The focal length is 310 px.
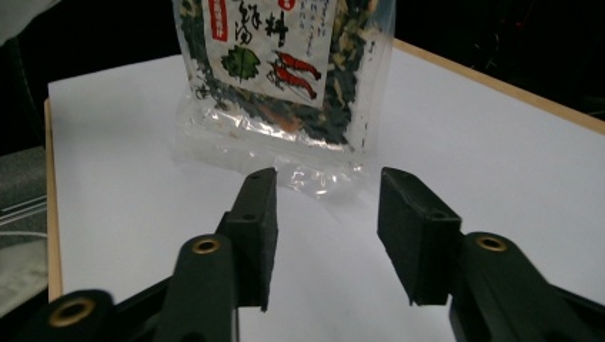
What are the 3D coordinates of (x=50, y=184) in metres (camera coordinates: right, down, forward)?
(-0.234, 0.013, 0.286)

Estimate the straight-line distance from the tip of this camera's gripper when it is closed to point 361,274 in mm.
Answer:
127

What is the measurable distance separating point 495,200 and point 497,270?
24.4 cm

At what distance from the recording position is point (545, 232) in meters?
0.241

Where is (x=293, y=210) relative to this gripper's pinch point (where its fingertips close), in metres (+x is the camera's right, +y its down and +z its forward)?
(-0.016, 0.026, 0.147)

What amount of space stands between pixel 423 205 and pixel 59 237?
278 millimetres

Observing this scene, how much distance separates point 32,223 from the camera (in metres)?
1.198

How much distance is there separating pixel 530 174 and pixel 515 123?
91 millimetres

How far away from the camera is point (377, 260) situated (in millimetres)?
225

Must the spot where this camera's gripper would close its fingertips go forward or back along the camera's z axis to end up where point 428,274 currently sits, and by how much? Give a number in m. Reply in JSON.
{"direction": "back", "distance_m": 0.037}

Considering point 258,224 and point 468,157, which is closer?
point 258,224

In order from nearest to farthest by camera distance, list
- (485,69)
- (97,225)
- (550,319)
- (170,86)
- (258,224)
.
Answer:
(550,319) < (258,224) < (97,225) < (170,86) < (485,69)

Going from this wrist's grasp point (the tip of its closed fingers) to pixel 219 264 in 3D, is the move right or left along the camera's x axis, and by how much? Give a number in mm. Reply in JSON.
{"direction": "left", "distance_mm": 26}

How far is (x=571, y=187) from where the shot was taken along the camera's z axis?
27.6 centimetres

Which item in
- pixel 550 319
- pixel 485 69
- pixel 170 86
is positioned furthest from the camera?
pixel 485 69

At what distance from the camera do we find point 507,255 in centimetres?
6.4

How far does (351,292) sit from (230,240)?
158mm

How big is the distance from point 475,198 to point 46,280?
0.397m

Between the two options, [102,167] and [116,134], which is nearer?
[102,167]

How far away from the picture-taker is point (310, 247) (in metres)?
0.233

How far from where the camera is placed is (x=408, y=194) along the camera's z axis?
0.084 metres

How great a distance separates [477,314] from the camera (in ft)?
0.208

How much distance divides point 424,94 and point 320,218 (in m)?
0.250

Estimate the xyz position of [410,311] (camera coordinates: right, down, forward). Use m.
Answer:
(0.069, 0.090, 0.197)

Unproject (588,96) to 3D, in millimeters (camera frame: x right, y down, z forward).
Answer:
(1359, -354, 1463)

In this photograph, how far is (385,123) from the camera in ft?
1.160

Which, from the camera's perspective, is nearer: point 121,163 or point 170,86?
point 121,163
